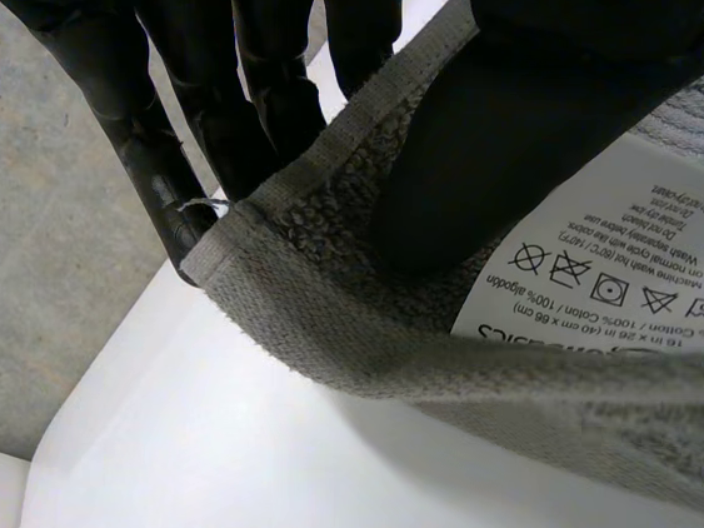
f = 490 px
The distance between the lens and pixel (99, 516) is 32.3 centimetres.
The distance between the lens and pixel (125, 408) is 39.0 centimetres.
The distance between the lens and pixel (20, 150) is 44.3 centimetres.
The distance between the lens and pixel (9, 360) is 48.0 centimetres.
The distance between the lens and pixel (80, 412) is 45.7 centimetres.
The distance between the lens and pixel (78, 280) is 49.2 centimetres.
